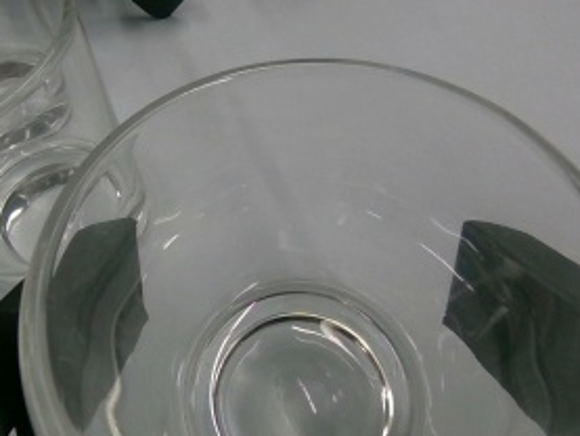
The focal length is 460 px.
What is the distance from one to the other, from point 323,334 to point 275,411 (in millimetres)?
24

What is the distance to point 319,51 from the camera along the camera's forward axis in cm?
22.3

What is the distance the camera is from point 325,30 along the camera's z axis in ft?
0.757

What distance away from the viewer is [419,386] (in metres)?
0.104

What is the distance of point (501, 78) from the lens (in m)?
0.210

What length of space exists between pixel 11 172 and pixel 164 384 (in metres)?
0.116

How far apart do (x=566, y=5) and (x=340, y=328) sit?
0.721 feet

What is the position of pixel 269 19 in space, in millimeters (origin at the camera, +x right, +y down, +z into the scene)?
(-11, -103, 237)

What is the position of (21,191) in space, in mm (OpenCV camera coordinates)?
(-105, -10, 170)

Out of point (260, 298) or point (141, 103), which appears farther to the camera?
point (141, 103)

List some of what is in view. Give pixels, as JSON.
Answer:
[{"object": "glass", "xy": [308, 384]}]

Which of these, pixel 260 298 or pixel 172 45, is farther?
pixel 172 45

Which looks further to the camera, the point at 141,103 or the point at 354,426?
the point at 141,103

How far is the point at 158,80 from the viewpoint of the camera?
0.214 metres

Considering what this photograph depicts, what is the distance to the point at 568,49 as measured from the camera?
22.0 centimetres

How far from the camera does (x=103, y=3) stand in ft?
0.817

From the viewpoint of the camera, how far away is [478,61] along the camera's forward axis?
0.711 feet

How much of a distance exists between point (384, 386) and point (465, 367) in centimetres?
1.8
